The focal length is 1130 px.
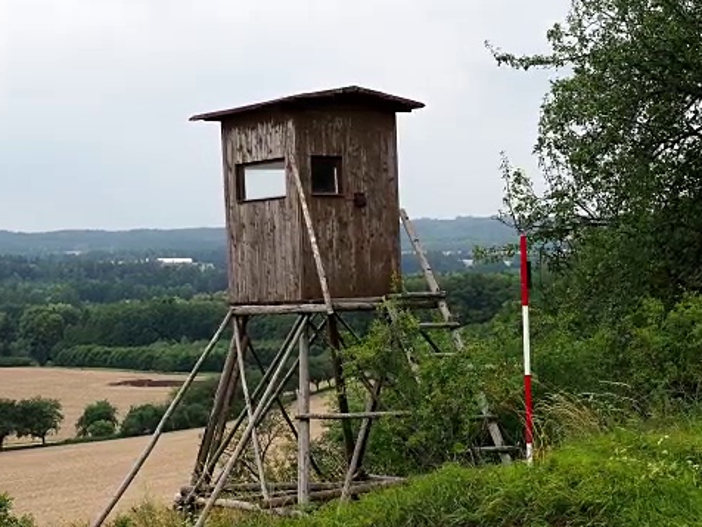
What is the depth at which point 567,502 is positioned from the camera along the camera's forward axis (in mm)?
9054

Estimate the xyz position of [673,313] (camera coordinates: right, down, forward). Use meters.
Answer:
(3.96, 0.62, 13.83)

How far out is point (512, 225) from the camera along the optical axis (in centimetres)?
1983

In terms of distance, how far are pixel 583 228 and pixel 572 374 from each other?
3765 mm

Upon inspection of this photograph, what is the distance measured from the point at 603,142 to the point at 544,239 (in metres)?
3.54

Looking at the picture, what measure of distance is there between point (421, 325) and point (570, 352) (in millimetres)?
2336

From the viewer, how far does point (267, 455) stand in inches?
811

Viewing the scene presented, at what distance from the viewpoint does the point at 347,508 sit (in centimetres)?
1087

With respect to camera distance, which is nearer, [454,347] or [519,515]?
[519,515]

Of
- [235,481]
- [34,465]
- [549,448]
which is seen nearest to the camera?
[549,448]

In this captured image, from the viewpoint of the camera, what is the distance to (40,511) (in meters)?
38.3

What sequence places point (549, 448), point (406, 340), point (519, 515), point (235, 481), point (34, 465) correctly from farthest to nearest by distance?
point (34, 465) → point (235, 481) → point (406, 340) → point (549, 448) → point (519, 515)

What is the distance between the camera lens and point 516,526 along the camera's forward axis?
29.7 ft

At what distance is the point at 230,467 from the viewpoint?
14.8 meters

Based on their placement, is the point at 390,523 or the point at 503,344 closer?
the point at 390,523

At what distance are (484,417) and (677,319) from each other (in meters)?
2.63

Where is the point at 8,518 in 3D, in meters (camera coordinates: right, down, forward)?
(-5.88, 4.38, 19.40)

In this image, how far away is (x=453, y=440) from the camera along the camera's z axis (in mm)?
13902

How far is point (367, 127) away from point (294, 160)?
1341 mm

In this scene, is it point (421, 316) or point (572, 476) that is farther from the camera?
point (421, 316)

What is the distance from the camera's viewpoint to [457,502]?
31.1ft

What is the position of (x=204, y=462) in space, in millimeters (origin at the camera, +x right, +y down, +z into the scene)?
(-2198, 2983, 16910)

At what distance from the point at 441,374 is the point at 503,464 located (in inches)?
96.9
